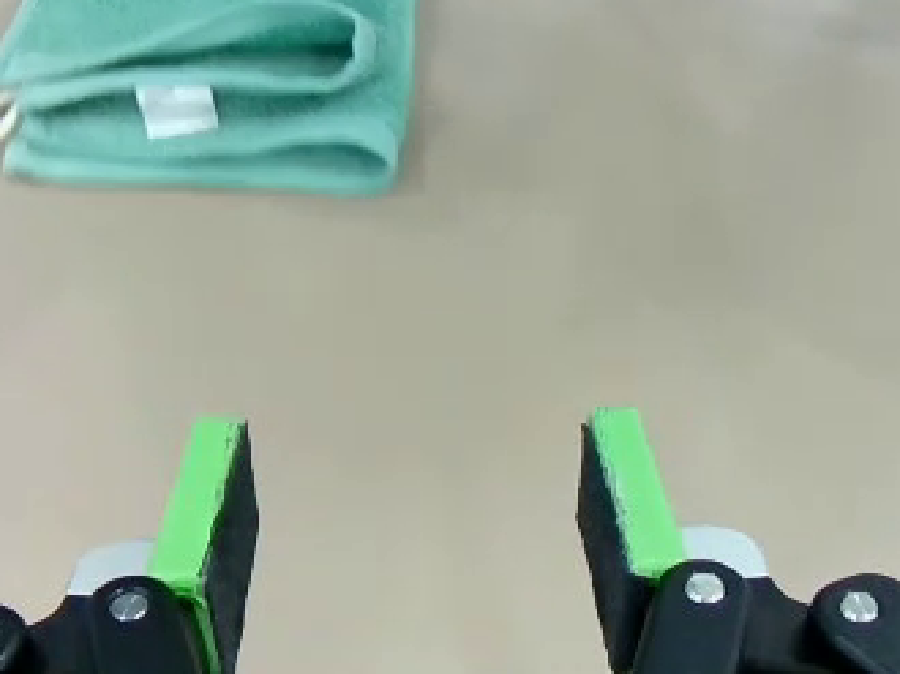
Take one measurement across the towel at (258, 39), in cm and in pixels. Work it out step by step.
Actual span ≈ 18.9 cm
Edges: (8, 29), (411, 46)
Span in pixels = √((411 - 8)² + (46 - 29)²) = 403 px
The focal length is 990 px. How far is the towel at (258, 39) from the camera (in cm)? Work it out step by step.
Depth = focal length × actual span / span in pixels = 990 × 18.9 / 403 = 46.4 cm
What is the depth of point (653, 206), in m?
0.429
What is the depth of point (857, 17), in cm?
53.4
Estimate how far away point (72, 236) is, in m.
0.388
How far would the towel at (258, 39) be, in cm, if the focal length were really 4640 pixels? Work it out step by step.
Depth = focal length × actual span / span in pixels = 4640 × 18.9 / 403 = 217.6 cm
